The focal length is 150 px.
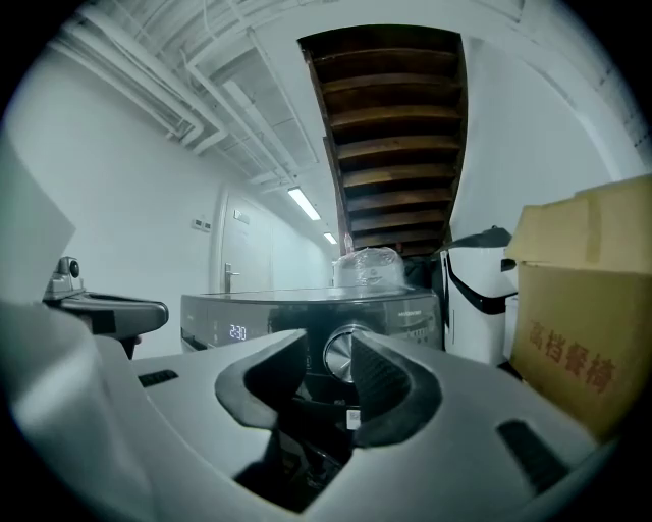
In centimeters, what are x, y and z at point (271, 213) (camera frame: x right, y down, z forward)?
(-96.2, -76.8, 253.2)

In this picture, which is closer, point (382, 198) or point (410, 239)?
point (382, 198)

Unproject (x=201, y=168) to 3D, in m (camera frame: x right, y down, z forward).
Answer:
(-1.357, -0.962, 1.244)

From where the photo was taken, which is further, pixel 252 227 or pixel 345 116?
pixel 252 227

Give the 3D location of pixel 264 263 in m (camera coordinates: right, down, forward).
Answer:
(-0.957, 0.089, 2.254)

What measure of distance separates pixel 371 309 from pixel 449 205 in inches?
74.79

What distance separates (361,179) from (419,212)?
83.3cm

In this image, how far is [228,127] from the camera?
105.3 centimetres

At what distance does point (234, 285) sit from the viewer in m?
1.660

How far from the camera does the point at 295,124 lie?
4.431ft

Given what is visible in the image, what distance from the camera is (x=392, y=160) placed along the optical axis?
123.1 centimetres

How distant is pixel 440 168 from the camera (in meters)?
1.180

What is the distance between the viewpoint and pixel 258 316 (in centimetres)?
20.5

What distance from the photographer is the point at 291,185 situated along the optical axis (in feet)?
6.943

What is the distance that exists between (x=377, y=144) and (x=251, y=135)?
1187mm

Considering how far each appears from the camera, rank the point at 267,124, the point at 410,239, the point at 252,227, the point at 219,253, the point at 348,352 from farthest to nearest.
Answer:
the point at 252,227 → the point at 410,239 → the point at 219,253 → the point at 267,124 → the point at 348,352

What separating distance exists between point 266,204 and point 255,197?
276 mm

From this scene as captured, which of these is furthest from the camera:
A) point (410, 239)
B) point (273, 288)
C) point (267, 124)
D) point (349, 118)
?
point (273, 288)

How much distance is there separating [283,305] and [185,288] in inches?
59.81

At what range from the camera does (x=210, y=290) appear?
134.3 cm

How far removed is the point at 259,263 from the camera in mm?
2141

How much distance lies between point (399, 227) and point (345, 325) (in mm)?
1912

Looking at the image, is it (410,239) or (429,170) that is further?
(410,239)
